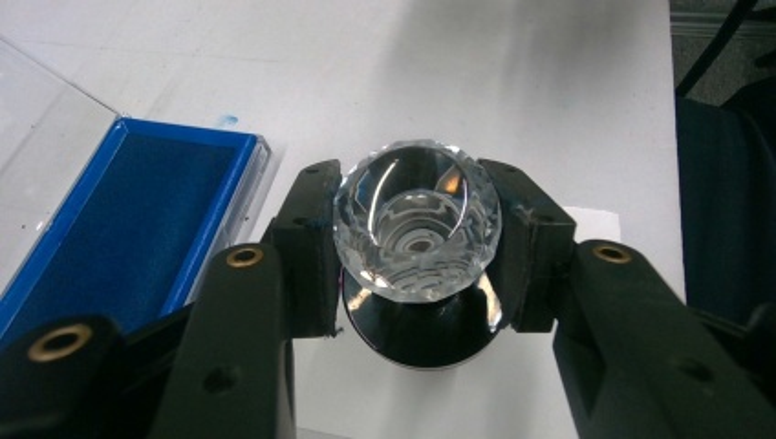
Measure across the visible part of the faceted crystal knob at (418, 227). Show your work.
True span ≈ 4.1 cm
Endpoints: (418, 141), (418, 302)
Span in pixels = 302 - 141 = 161 px
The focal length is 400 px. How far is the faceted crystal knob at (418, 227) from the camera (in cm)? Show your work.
Distance = focal length · true span / span in pixels = 400 · 4.1 / 161 = 10.2 cm
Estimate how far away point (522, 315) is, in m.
0.089
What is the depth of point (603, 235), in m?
0.168
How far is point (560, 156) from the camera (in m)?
0.186
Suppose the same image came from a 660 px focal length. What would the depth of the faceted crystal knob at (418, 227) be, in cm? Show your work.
Distance = focal length · true span / span in pixels = 660 · 4.1 / 161 = 16.8 cm
